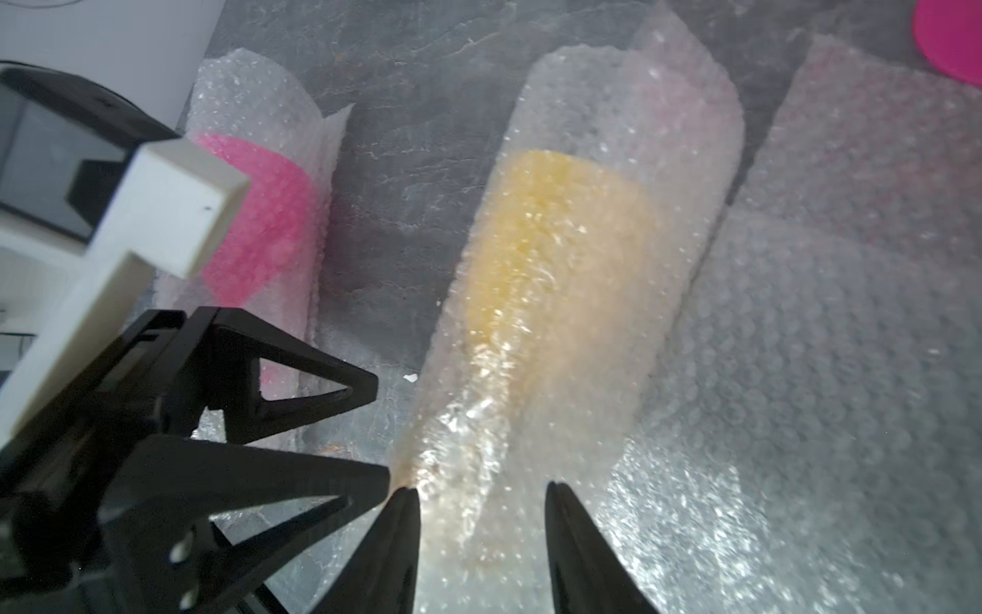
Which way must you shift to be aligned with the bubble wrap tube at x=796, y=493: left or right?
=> Right!
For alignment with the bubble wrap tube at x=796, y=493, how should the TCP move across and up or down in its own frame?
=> Shift 139 mm to the right and 50 mm down.
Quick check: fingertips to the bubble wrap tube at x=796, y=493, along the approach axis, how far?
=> Still 41 mm.
